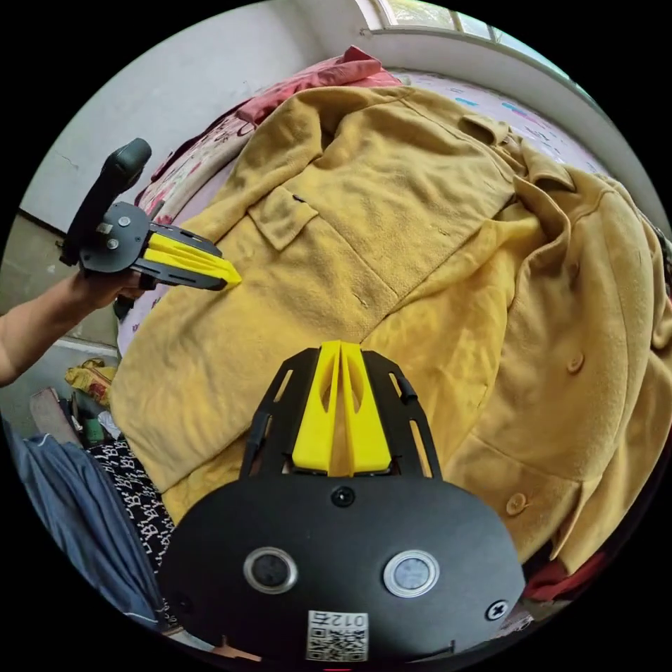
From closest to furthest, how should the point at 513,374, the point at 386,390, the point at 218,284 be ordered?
the point at 386,390, the point at 513,374, the point at 218,284

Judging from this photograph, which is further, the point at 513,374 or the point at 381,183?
the point at 381,183

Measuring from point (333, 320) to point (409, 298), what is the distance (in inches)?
3.20

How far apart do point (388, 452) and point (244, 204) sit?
378 millimetres

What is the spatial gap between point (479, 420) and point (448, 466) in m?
0.054

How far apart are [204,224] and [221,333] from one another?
0.211 metres

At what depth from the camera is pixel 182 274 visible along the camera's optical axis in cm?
16.5

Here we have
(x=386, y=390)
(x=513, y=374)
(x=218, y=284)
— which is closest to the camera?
(x=386, y=390)

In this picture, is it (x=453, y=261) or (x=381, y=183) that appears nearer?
(x=453, y=261)

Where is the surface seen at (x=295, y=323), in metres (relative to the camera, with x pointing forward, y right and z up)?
(0.213, -0.044, 0.014)

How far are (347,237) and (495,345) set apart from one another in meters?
0.194

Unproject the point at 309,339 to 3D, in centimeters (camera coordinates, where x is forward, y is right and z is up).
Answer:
(20.8, -2.8, -0.4)

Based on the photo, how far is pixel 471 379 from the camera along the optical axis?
14.6 cm

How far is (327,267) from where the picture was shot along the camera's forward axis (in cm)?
21.4

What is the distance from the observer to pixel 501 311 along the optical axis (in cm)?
16.1

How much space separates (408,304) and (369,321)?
0.151 ft

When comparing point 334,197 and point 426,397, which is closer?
point 426,397

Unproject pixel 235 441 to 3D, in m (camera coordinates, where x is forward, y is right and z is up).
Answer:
(0.203, -0.123, -0.127)

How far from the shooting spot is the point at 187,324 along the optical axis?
25.9cm

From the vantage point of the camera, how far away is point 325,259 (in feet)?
0.705

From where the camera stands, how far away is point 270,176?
0.254 meters

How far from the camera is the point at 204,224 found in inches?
10.62

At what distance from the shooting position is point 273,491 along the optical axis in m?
0.043
